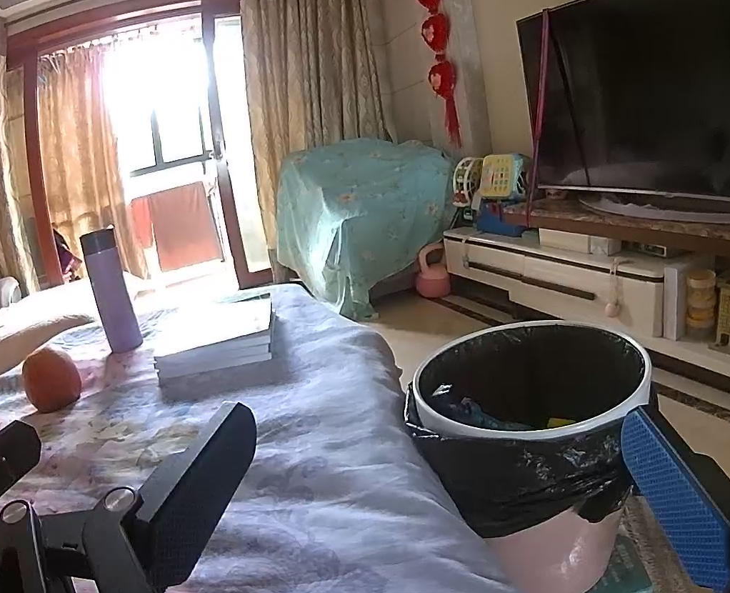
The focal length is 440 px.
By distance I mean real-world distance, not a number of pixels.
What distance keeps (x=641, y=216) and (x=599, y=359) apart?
981mm

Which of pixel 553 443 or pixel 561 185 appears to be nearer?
pixel 553 443

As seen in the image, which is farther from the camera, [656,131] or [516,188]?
[516,188]

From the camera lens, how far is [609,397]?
365 millimetres

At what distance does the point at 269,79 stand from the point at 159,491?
2.775 metres

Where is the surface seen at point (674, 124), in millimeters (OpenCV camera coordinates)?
(901, -514, 1000)

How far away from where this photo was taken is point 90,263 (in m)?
0.598

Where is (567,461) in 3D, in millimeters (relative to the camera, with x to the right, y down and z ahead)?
(123, 105, 242)

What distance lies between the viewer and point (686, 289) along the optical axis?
976 mm

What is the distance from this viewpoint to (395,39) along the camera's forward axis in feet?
8.273

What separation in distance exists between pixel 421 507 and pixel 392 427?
0.088 m

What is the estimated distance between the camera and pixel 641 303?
1078 millimetres

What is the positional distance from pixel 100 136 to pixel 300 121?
191.0 centimetres

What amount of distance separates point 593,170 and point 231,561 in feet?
5.093

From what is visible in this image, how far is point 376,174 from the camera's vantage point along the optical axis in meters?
2.122

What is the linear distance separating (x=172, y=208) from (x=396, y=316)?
2.558 metres

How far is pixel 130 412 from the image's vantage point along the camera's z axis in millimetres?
424

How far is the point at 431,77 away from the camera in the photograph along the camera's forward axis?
2052 mm

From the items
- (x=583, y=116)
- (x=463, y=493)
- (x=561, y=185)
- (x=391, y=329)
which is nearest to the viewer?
(x=463, y=493)

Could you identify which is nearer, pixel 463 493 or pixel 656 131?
pixel 463 493

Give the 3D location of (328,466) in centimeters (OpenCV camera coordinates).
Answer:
(-2.8, 12.0, 29.8)

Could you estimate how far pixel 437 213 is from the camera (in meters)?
2.019

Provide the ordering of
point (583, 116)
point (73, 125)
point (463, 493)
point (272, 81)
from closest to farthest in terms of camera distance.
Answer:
point (463, 493)
point (583, 116)
point (272, 81)
point (73, 125)
